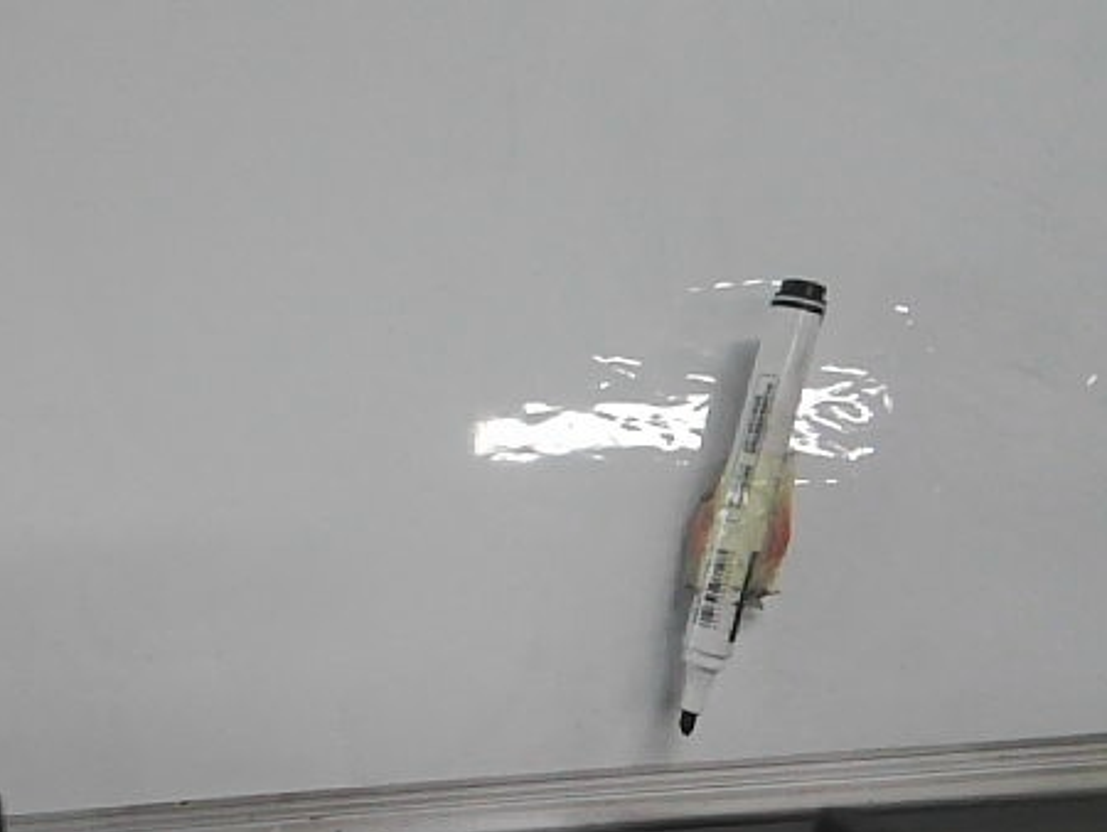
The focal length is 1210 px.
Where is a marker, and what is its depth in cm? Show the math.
Position in the image: (739, 540)
Edge pixels: (681, 731), (814, 285)
Size in pixels = √((814 − 681)² + (731 − 285)²) = 465 px
Real size ≈ 13.5 cm
Depth = focal length × real size ÷ size in pixels = 1210 × 13.5 ÷ 465 = 35.1 cm
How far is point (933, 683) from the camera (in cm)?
38.2
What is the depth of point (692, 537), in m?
0.37
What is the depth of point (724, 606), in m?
0.36
